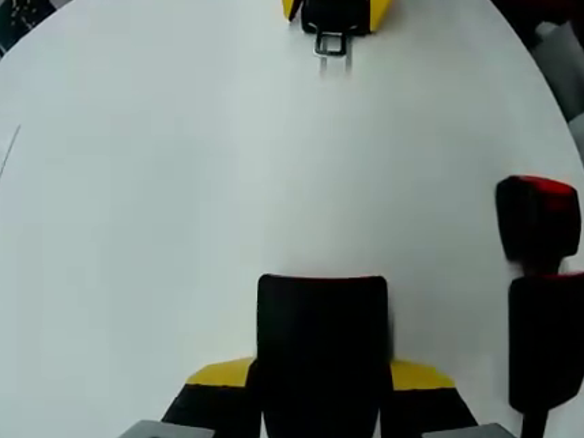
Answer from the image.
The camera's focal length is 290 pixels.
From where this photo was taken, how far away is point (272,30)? 0.190 m
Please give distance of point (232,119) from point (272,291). 0.113 m
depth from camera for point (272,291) 0.103 m
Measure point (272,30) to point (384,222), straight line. 0.170 m
